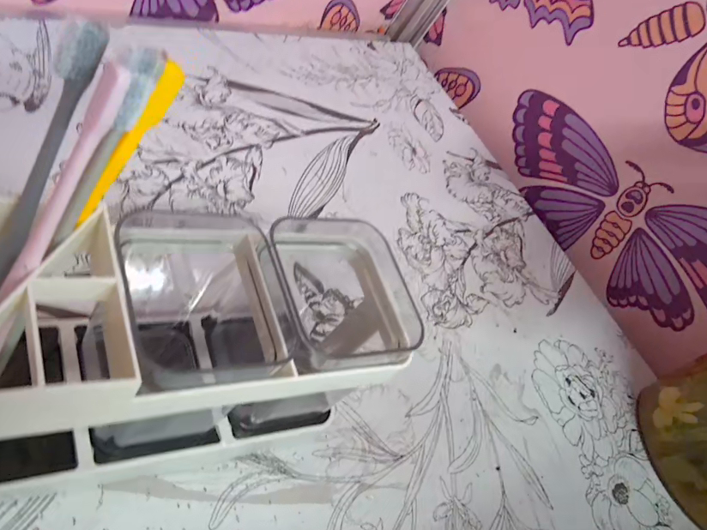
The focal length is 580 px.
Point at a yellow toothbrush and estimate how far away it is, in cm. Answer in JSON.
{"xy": [173, 79], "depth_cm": 21.1}
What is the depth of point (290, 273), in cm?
29.0
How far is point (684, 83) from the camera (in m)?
0.56
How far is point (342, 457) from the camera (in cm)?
36.4
